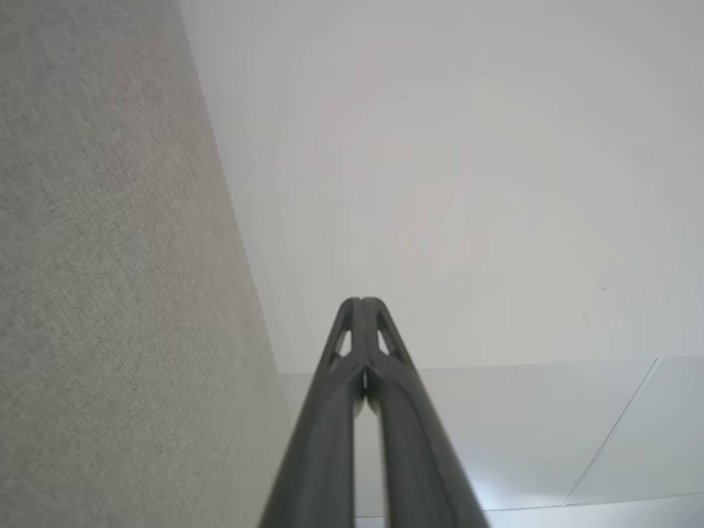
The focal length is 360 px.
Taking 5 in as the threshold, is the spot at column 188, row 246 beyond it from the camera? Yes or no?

yes

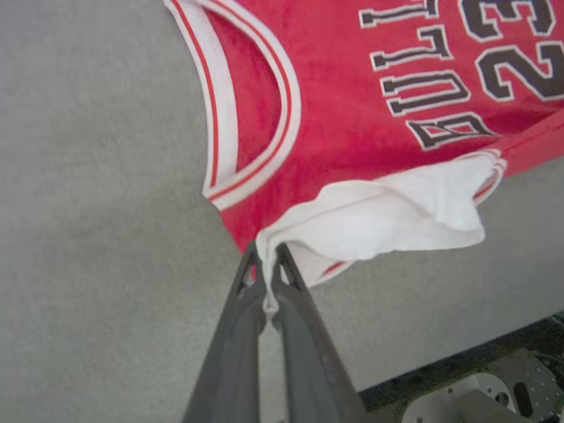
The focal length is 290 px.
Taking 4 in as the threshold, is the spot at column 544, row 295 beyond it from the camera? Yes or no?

yes

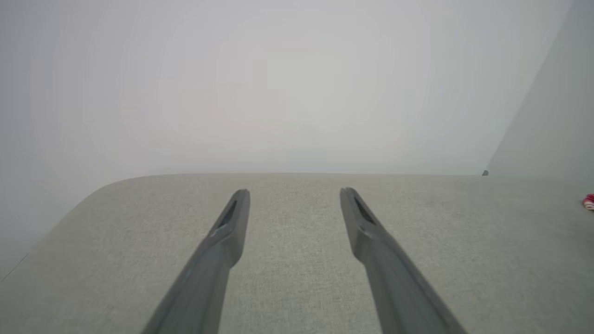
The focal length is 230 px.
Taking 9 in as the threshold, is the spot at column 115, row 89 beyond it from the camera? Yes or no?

yes

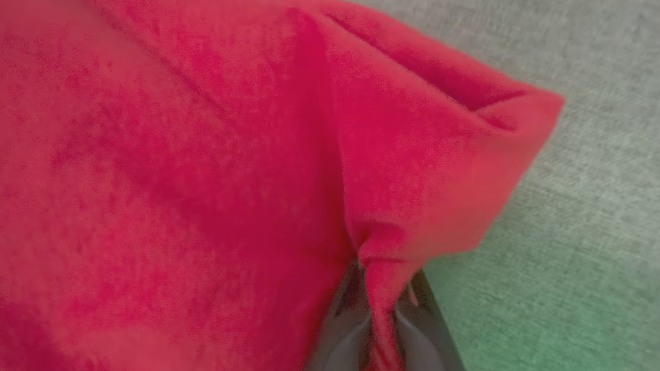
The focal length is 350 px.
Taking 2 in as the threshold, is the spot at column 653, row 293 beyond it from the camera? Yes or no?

yes

